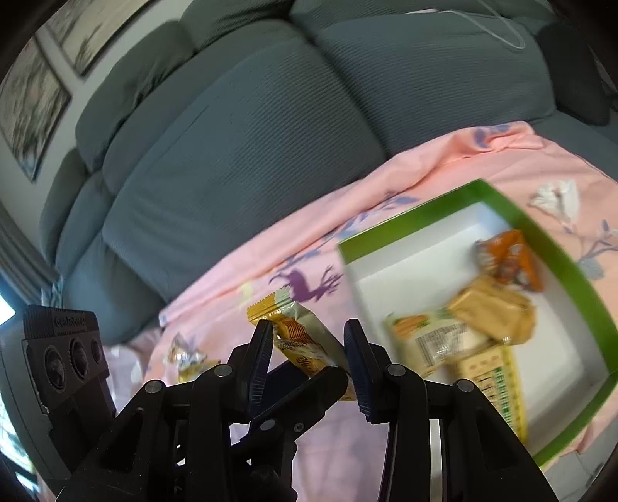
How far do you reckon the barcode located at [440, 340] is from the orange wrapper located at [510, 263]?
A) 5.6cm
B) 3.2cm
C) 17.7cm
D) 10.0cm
D
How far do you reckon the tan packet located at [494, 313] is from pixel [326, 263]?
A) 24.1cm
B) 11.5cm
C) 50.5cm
A
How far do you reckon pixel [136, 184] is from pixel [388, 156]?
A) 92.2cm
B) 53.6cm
B
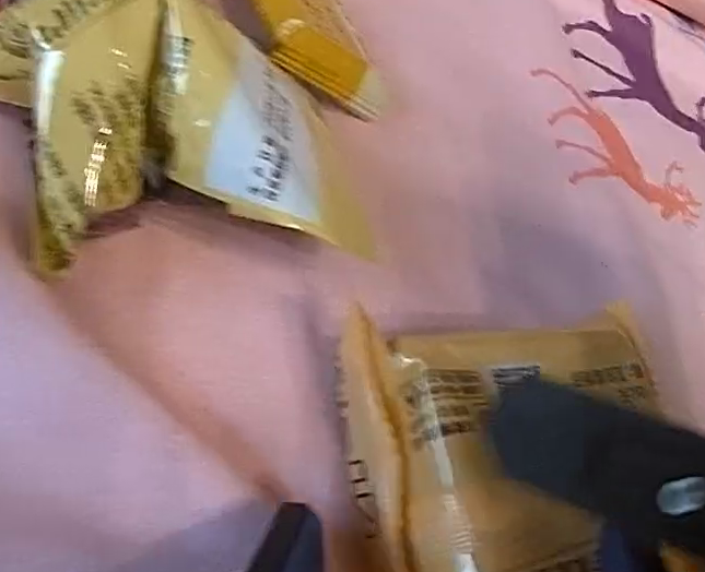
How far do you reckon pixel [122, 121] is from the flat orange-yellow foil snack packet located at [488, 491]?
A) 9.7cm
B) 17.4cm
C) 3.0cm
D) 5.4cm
A
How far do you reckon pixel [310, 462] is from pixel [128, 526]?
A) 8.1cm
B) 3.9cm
B
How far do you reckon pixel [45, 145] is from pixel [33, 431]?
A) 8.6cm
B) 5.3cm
B
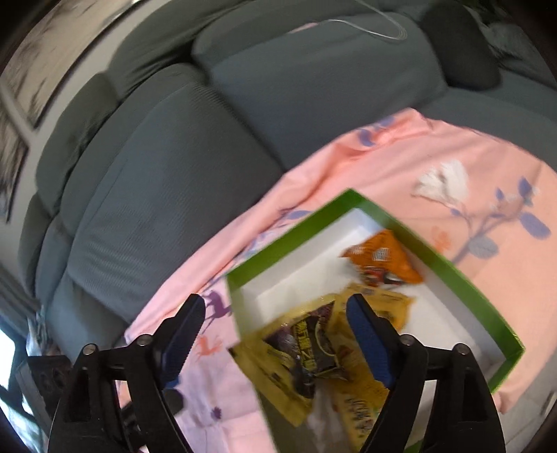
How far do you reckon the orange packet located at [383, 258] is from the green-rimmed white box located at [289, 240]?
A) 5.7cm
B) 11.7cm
B
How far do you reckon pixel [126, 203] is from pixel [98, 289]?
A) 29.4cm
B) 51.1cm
A
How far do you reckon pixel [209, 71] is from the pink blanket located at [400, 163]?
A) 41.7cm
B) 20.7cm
A
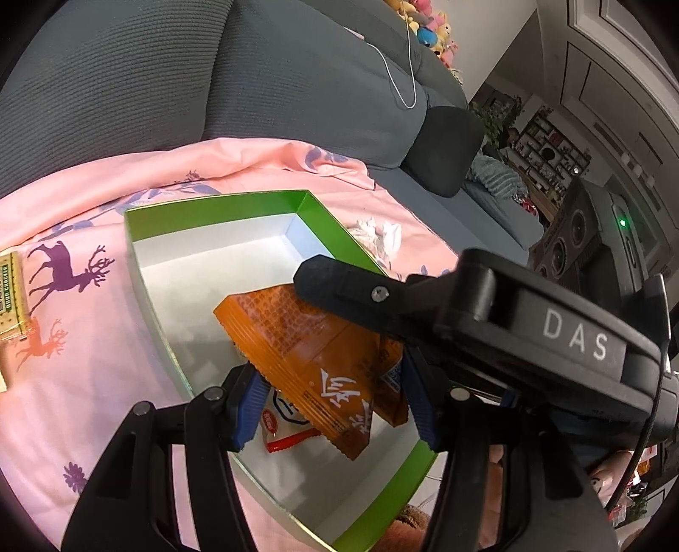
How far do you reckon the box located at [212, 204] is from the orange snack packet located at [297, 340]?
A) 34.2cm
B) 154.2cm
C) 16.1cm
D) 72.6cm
C
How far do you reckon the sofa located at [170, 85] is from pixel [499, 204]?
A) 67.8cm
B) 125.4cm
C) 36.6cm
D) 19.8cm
B
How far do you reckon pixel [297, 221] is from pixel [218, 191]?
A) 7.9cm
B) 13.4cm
B
